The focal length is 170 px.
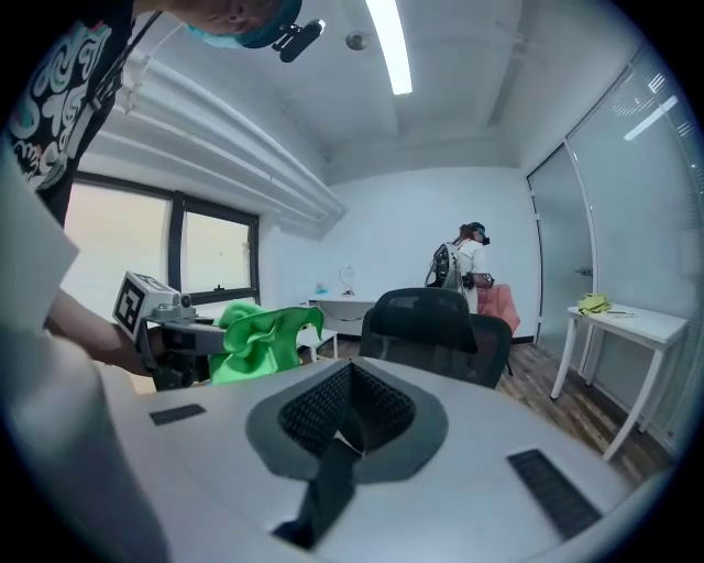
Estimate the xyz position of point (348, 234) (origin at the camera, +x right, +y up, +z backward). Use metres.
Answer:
(-0.060, 0.672, -2.555)

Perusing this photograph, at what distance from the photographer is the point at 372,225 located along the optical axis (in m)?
2.415

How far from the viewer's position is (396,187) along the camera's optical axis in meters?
2.276

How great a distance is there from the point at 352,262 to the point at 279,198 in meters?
1.342

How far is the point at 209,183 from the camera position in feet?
3.215

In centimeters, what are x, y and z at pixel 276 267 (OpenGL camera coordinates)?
(-85.4, 11.0, -178.5)

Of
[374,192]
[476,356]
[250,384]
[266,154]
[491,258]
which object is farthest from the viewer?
[374,192]

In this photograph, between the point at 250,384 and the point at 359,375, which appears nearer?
the point at 250,384

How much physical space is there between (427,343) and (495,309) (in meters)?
1.952

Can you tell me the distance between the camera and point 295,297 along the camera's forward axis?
2.064 meters

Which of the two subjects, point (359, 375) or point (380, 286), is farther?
point (380, 286)

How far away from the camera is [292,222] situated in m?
2.024

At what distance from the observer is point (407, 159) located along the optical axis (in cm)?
220.3

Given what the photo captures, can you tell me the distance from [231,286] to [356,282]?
1657 millimetres

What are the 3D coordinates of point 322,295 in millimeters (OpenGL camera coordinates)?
(-409, -250, -2298)

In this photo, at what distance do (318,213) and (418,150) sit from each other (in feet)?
6.255

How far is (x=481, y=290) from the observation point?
1828 mm

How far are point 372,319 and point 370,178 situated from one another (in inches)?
97.81

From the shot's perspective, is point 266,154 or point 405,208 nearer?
point 266,154

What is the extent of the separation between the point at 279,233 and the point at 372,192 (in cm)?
153.0

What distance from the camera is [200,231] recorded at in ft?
3.904

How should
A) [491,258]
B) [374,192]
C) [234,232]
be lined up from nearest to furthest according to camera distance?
[234,232] < [491,258] < [374,192]

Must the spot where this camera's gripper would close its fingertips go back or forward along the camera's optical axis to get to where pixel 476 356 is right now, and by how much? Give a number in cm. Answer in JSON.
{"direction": "forward", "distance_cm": 30.7}

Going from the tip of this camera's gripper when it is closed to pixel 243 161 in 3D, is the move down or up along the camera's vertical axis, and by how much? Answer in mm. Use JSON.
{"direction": "up", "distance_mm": 1037}

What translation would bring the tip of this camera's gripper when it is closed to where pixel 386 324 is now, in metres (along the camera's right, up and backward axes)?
(0.142, -0.132, -0.520)

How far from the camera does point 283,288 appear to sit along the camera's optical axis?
1.879 m

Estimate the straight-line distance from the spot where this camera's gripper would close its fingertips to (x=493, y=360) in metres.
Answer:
0.547
